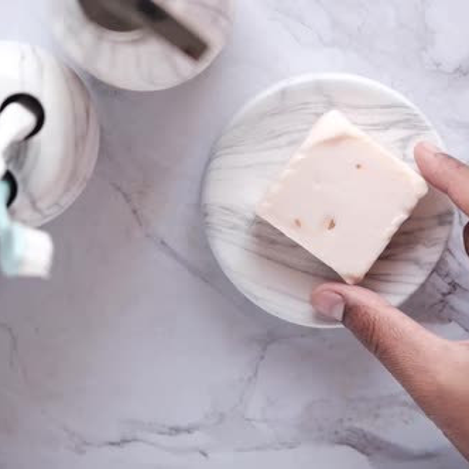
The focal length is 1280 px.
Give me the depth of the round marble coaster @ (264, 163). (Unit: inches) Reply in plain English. Depth: 22.5 inches.
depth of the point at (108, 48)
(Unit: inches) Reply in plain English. It's about 20.2 inches away.
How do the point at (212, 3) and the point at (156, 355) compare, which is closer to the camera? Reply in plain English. The point at (212, 3) sits closer.
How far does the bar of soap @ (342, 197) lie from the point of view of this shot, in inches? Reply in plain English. 21.6 inches, roughly.
